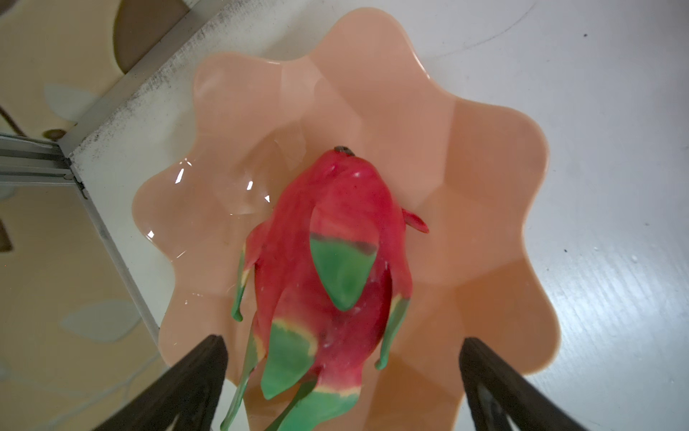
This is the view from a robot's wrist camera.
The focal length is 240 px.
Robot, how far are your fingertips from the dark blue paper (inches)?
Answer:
I'd need a view that shows the dark blue paper, and this one doesn't.
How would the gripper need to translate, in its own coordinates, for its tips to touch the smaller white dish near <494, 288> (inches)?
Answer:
I can't answer that: there isn't a smaller white dish in the photo.
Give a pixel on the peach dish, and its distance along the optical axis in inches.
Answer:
<484, 149>, 5.0 in
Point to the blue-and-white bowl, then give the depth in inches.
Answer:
There isn't a blue-and-white bowl in this view.
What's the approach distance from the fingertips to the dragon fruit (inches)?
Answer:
roughly 0.9 in
